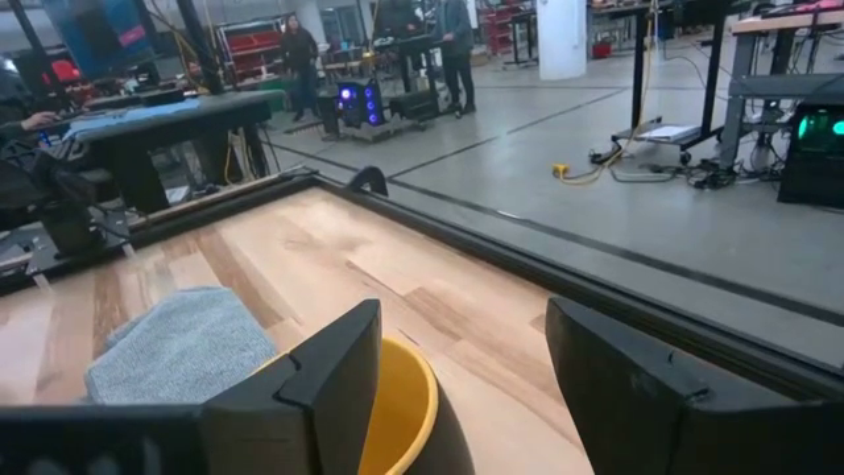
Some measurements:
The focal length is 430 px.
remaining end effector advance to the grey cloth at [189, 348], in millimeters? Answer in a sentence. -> Ignoring sideways offset, the grey cloth at [189, 348] is ahead of the fingertips along the approach axis by 202 millimeters.
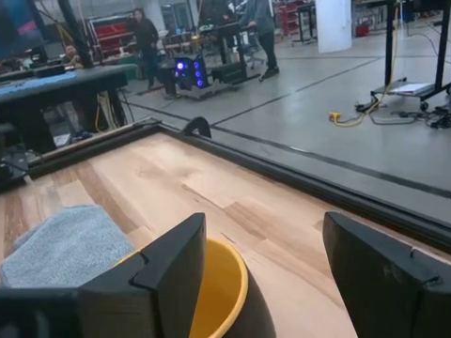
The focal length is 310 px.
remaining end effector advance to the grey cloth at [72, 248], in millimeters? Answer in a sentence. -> Ignoring sideways offset, the grey cloth at [72, 248] is ahead of the fingertips along the approach axis by 204 millimeters.
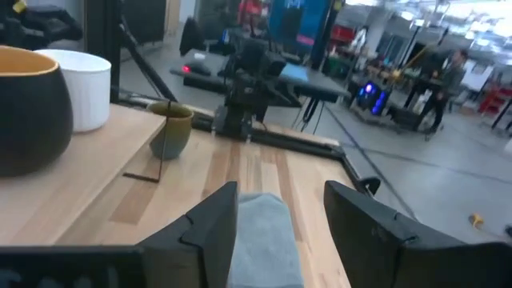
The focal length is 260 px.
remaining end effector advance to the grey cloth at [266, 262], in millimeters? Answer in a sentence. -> Ignoring sideways offset, the grey cloth at [266, 262] is ahead of the fingertips along the approach axis by 218 millimeters.
